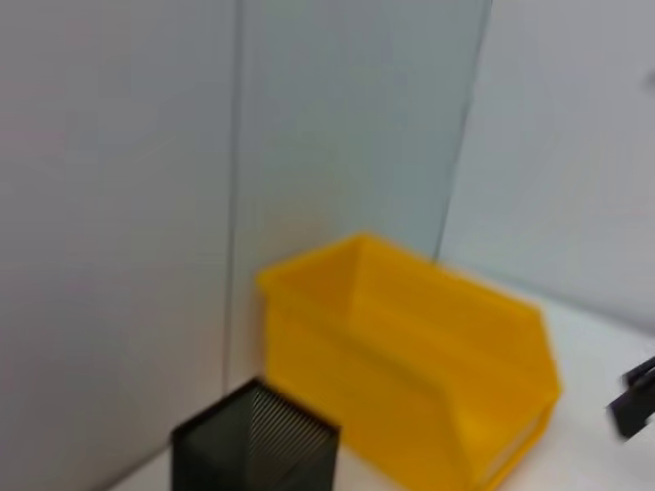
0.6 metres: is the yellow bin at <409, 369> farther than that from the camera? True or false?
False.

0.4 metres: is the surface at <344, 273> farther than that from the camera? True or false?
True.

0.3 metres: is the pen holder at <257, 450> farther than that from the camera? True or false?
True.

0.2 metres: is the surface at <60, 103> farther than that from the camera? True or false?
True.

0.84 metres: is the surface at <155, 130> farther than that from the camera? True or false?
False.

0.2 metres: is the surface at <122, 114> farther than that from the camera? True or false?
True.

